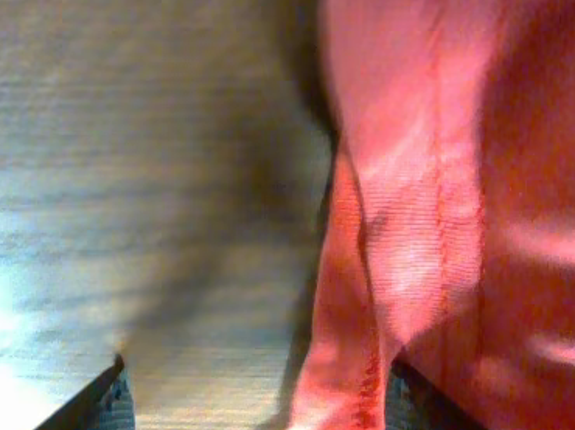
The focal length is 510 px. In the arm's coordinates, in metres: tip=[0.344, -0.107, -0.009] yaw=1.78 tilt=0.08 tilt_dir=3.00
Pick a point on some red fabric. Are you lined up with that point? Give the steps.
Red fabric: pixel (543, 76)
Going straight down, the gripper lands at: (256, 384)
Error right in the picture ~ 0.043 m
Error up in the picture ~ 0.058 m
Picture right, in the arm's axes = (cos(yaw), sin(yaw)) = (cos(1.78), sin(1.78)) = (-0.208, 0.978)
Picture up, in the arm's axes = (-sin(yaw), cos(yaw)) = (-0.978, -0.208)
Move = error right * picture right + error up * picture up = 0.043 * (-0.208, 0.978) + 0.058 * (-0.978, -0.208) = (-0.066, 0.030) m
New position = tip + move = (0.344, -0.107) + (-0.066, 0.030) = (0.278, -0.077) m
Distance to move = sqrt((-0.066)**2 + 0.030**2) = 0.072 m
Lined up (within 0.02 m)? 0.072 >= 0.02, so no
